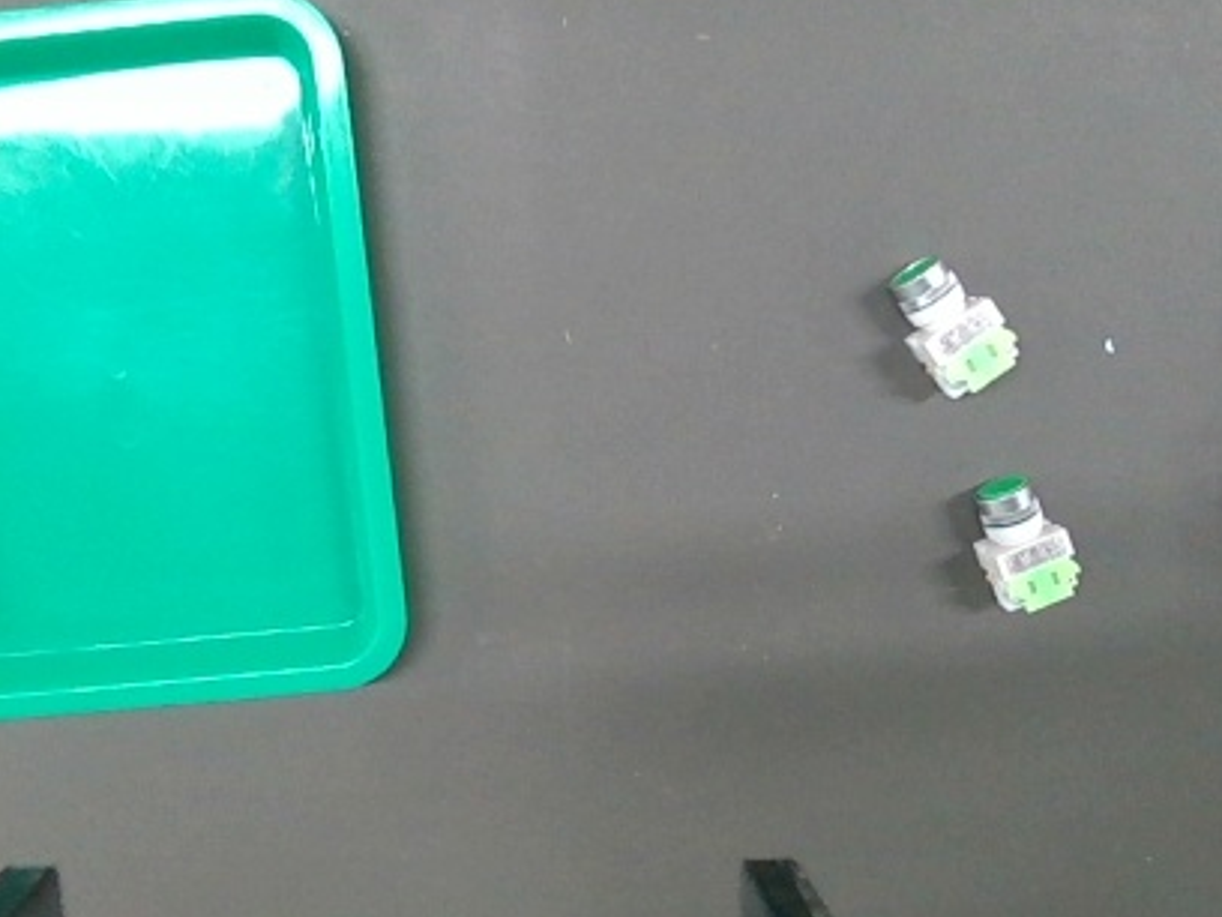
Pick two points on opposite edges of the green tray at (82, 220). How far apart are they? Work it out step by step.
Actual span ≈ 33.2 cm
Edge pixels: (48, 9), (125, 706)
Apparent span = √((125 − 48)² + (706 − 9)²) = 701 px
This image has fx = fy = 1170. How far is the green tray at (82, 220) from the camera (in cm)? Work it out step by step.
Depth = focal length × actual span / apparent span = 1170 × 33.2 / 701 = 55.4 cm
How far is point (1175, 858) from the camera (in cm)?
62.9
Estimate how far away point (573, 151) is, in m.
0.551
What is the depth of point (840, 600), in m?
0.599
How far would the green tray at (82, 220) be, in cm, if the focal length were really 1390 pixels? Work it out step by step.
Depth = focal length × actual span / apparent span = 1390 × 33.2 / 701 = 65.8 cm
